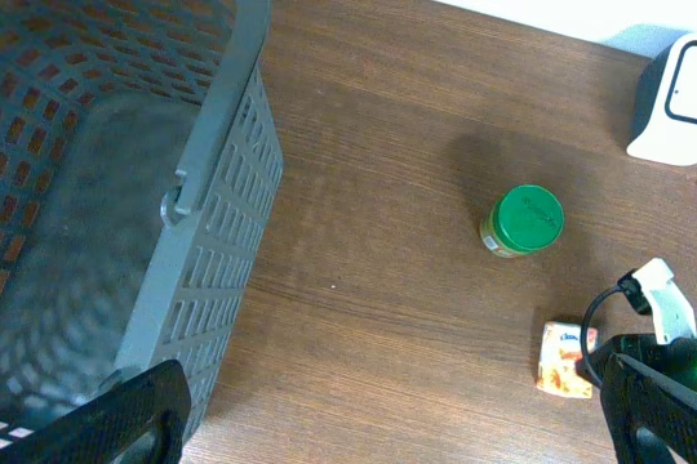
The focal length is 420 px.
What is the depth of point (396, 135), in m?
0.52
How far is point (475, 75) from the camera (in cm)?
53.8
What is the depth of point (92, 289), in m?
0.46
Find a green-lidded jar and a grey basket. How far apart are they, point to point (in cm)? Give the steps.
Green-lidded jar: at (522, 226), depth ≈ 42.0 cm
Grey basket: at (134, 159), depth ≈ 48.4 cm
Offset across the image ≈ 43.8 cm
Depth offset = 48.4 − 42.0 = 6.4 cm
Distance = √(offset across the image² + depth offset²) = √(43.8² + 6.4²) = 44.3 cm
